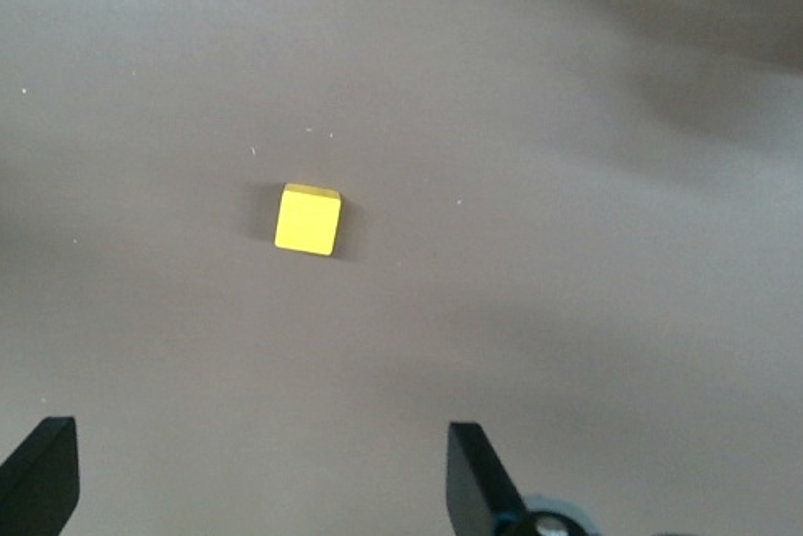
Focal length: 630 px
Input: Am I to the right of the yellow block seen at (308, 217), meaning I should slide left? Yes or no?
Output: No.
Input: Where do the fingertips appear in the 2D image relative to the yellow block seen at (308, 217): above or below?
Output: Below.
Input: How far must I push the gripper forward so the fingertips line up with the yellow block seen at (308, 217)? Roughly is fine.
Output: Around 0.38m.
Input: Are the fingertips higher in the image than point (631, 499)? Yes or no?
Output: Yes.
